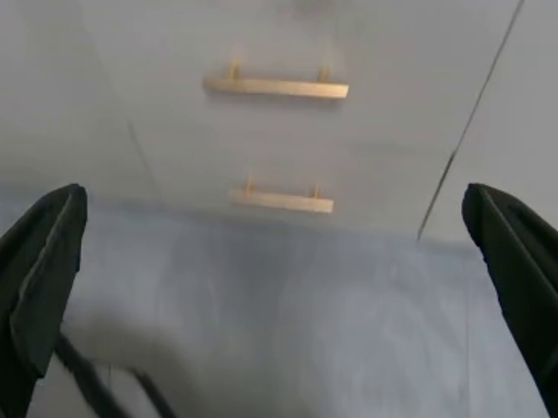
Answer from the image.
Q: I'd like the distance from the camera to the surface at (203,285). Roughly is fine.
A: 80cm.
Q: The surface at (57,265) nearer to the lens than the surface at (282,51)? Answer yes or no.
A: Yes.
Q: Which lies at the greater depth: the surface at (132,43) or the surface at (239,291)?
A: The surface at (239,291).
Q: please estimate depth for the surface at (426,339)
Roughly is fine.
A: 76cm.
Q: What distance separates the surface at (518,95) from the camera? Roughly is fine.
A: 52cm.
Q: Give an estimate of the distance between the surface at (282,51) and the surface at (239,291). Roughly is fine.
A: 41cm.
